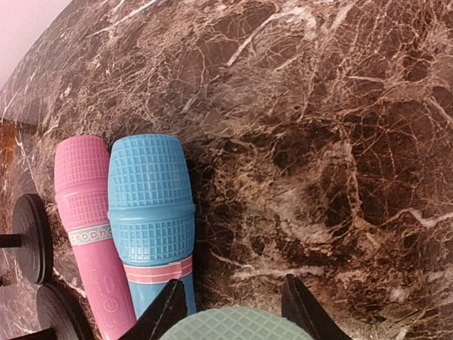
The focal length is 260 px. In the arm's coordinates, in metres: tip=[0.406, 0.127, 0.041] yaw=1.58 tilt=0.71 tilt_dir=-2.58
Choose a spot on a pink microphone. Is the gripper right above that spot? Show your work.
Pink microphone: pixel (82, 159)
Spot straight below the gripper: (259, 271)
Error right in the picture ≈ -0.101 m
Error up in the picture ≈ 0.060 m
Picture right, in the arm's axes = (cos(yaw), sin(yaw)) = (cos(1.58), sin(1.58)) = (-0.009, 1.000)
Picture up, in the arm's axes = (-sin(yaw), cos(yaw)) = (-1.000, -0.009)
Move = error right × picture right + error up × picture up = -0.101 × (-0.009, 1.000) + 0.060 × (-1.000, -0.009) = (-0.059, -0.102) m
New position = tip + move = (0.406, 0.127) + (-0.059, -0.102) = (0.347, 0.025) m
Length of the move = √((-0.059)² + (-0.102)²) = 0.118 m
Lined up (within 0.02 m)? 0.118 ≥ 0.02, so no
